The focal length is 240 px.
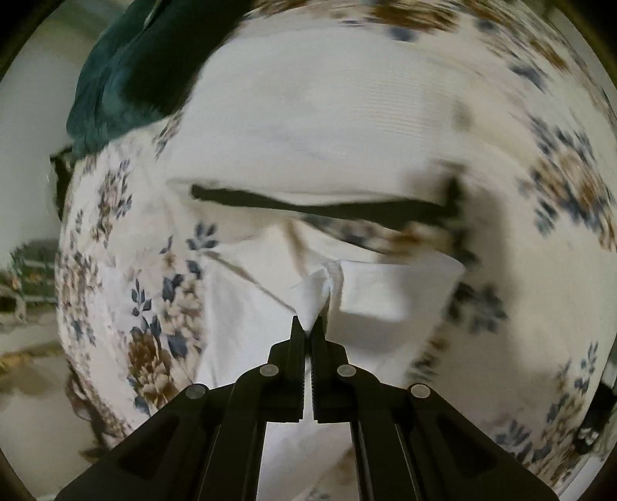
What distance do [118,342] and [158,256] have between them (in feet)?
0.744

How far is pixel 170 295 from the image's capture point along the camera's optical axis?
30.6 centimetres

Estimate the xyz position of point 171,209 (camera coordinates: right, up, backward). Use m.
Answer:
(-0.216, 0.077, -0.322)

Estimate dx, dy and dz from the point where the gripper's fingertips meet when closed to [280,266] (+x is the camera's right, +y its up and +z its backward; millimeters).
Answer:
(-33, 26, -136)

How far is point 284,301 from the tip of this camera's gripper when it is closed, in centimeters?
13.4

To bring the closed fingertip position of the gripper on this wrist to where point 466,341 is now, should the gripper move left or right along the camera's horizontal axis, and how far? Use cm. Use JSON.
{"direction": "right", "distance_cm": 16.1}

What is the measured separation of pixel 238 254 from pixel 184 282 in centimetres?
9.8

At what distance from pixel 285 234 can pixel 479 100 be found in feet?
1.009

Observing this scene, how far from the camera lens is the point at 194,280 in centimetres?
29.7

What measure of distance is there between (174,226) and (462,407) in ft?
1.490

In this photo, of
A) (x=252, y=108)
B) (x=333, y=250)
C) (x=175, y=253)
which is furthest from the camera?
(x=175, y=253)

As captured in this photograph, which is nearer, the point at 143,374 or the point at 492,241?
the point at 492,241

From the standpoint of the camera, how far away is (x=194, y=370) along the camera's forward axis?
282mm

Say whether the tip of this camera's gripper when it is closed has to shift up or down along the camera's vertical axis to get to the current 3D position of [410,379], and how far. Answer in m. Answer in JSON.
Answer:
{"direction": "down", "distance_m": 0.090}

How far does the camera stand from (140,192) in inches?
13.94

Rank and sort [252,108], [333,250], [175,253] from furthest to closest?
[175,253] → [333,250] → [252,108]

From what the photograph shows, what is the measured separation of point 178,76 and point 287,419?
1.868 ft

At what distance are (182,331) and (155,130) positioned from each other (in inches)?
16.15

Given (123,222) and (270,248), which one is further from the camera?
(123,222)

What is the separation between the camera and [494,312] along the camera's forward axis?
0.184 meters

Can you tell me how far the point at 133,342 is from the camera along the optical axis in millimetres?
324

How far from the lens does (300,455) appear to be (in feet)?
0.752

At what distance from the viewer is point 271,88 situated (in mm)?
176

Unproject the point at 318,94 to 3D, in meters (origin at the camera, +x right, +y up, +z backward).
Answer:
(0.008, 0.137, -0.164)

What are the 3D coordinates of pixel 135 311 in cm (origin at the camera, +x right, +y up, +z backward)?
(-30.6, -9.5, -32.7)

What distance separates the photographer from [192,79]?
35.5 cm

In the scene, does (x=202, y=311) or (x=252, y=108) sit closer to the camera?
(x=252, y=108)
